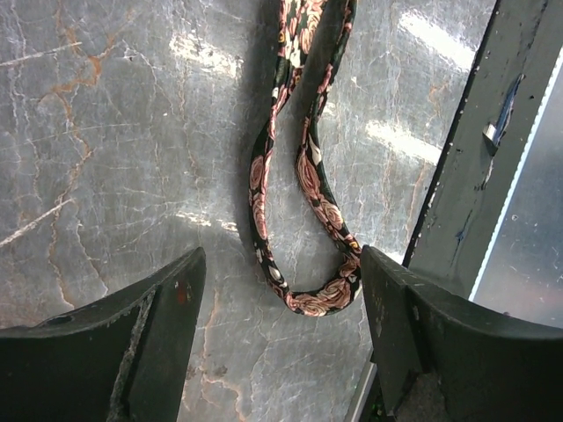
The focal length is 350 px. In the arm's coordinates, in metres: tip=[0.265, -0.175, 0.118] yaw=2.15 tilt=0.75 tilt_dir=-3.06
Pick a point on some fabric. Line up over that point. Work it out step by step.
Fabric: pixel (300, 15)
Spot straight below the gripper: (221, 205)
Offset right in the picture ≈ 0.054 m
Offset up in the picture ≈ 0.126 m
Picture right, in the arm's axes = (cos(yaw), sin(yaw)) = (cos(2.15), sin(2.15)) = (-0.547, 0.837)
Picture up, in the arm's axes = (-sin(yaw), cos(yaw)) = (-0.837, -0.547)
Move = offset right × picture right + offset up × picture up = 0.054 × (-0.547, 0.837) + 0.126 × (-0.837, -0.547) = (-0.135, -0.024) m
Goal = tip + move = (0.265, -0.175) + (-0.135, -0.024) = (0.130, -0.199) m
Length of the move = √((-0.135)² + (-0.024)²) = 0.137 m
Lined up already (within 0.02 m)? 0.137 ≥ 0.02, so no
